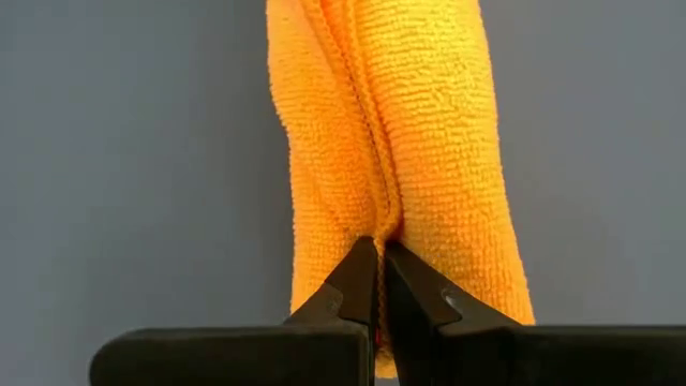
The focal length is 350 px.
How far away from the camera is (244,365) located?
0.036 meters

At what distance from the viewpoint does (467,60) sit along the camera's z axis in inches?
4.12

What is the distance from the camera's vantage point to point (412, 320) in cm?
7.1

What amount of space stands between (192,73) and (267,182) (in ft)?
0.167

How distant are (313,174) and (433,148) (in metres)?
0.037

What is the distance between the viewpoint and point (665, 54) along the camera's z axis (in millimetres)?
162

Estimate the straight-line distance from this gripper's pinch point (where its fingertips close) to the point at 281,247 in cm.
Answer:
3.8

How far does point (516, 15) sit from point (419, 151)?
0.103m

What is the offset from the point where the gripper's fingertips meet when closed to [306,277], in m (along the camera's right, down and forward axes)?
(-0.023, 0.007, 0.001)

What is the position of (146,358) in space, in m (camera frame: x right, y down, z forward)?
(-0.021, 0.017, 0.036)

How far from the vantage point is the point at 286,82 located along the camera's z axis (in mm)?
111

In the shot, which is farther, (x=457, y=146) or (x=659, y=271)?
(x=659, y=271)

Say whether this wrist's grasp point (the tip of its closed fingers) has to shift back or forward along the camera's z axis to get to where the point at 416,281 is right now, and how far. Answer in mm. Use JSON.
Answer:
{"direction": "back", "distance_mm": 34}

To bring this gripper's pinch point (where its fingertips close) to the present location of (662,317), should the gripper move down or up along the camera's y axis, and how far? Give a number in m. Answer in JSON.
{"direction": "down", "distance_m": 0.032}

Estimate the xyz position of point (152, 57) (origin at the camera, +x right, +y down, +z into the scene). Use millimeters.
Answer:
(-73, -52, 129)

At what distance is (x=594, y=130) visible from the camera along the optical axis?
0.496 ft

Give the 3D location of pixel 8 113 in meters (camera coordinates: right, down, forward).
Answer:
(-0.117, -0.029, 0.119)

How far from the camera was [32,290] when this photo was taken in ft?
0.367

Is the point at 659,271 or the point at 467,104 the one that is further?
the point at 659,271

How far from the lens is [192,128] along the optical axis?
5.05 inches

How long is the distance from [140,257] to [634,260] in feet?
0.639

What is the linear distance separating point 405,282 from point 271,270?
6.3 cm

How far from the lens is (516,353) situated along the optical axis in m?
0.036

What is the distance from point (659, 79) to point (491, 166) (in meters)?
0.125
